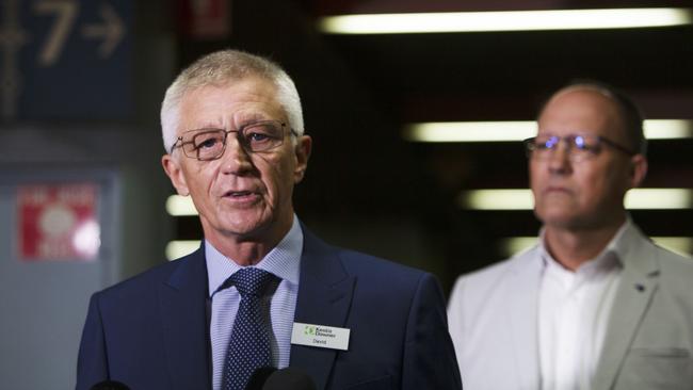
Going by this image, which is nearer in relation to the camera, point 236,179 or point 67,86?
point 236,179

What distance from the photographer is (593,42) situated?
793 centimetres

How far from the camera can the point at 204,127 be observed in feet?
6.73

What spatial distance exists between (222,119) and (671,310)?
1417 mm

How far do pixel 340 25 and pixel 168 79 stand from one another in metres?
1.78

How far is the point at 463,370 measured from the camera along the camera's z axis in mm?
3107

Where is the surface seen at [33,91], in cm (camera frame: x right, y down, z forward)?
(-145, -48, 581)

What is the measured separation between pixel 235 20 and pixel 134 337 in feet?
13.5

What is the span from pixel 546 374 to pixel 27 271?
3536 mm

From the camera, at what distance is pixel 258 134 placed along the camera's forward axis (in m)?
2.06

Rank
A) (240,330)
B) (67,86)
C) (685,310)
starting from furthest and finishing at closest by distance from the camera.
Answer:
(67,86) → (685,310) → (240,330)

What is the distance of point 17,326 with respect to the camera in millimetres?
5910

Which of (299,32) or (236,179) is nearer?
(236,179)

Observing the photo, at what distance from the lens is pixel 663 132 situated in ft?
34.4

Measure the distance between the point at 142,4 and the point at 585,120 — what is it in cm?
331

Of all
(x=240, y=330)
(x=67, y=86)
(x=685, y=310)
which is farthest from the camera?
(x=67, y=86)

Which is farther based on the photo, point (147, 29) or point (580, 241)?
point (147, 29)

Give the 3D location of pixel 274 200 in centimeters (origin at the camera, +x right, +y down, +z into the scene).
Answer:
(-12, 1, 205)

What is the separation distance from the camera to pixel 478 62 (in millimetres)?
8641

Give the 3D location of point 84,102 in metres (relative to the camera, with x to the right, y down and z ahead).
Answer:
(-1.21, -0.43, 5.80)

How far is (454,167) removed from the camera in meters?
11.9

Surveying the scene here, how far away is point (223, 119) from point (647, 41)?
6324mm

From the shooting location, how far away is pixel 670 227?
50.8 ft
